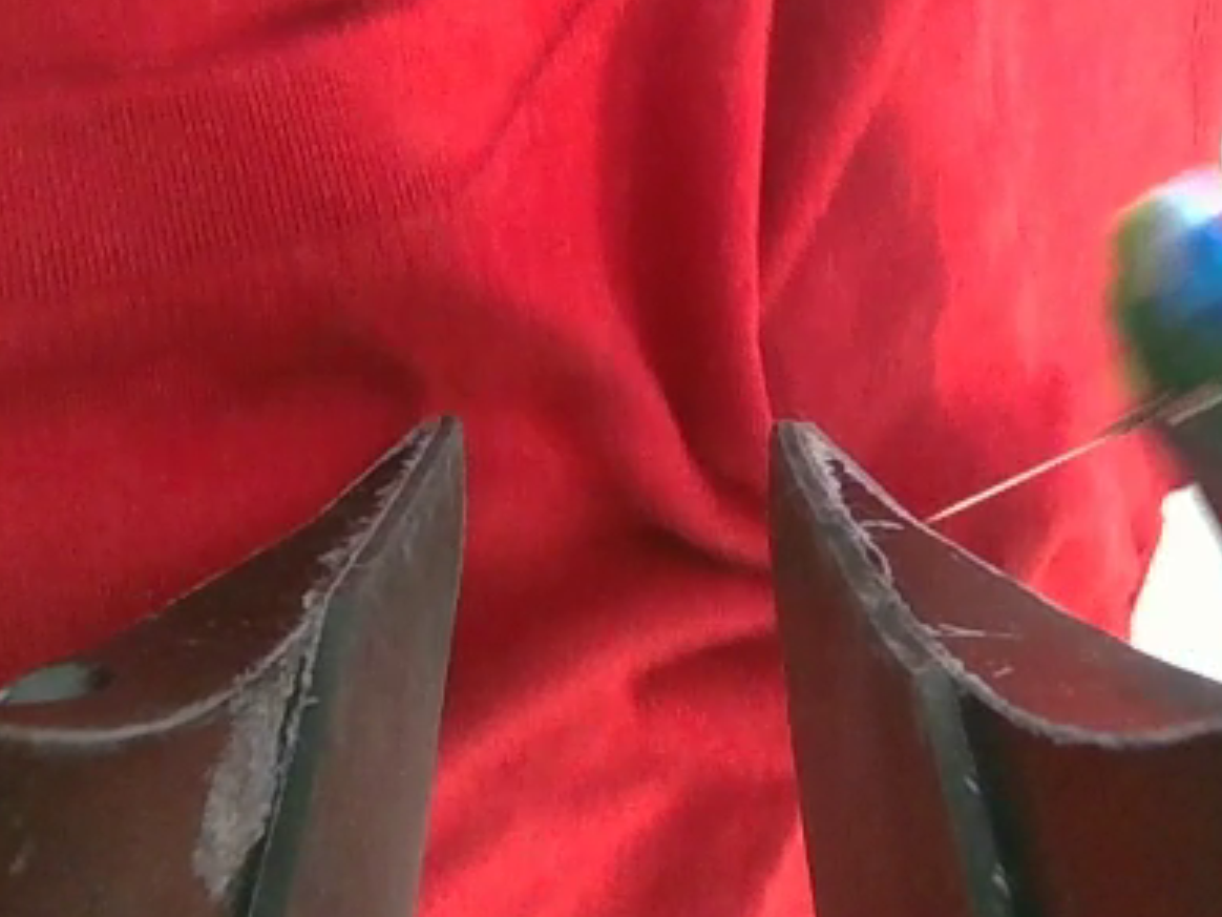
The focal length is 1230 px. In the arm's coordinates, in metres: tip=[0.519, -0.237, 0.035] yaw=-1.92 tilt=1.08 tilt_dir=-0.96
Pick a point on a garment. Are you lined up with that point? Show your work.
Garment: pixel (237, 108)
Going straight down, the gripper lands at: (539, 439)
Gap right in the image ≈ -0.043 m
Gap up in the image ≈ 0.040 m
Image right, in the arm's axes = (cos(yaw), sin(yaw)) = (cos(-1.92), sin(-1.92)) = (-0.342, -0.940)
Image up, in the arm's axes = (-sin(yaw), cos(yaw)) = (0.940, -0.342)
Move = gap right × image right + gap up × image up = -0.043 × (-0.342, -0.940) + 0.040 × (0.940, -0.342) = (0.052, 0.027) m
New position = tip + move = (0.519, -0.237) + (0.052, 0.027) = (0.571, -0.210) m
Length of the move = √(0.052² + 0.027²) = 0.059 m
Lined up (within 0.02 m)? 0.059 ≥ 0.02, so no
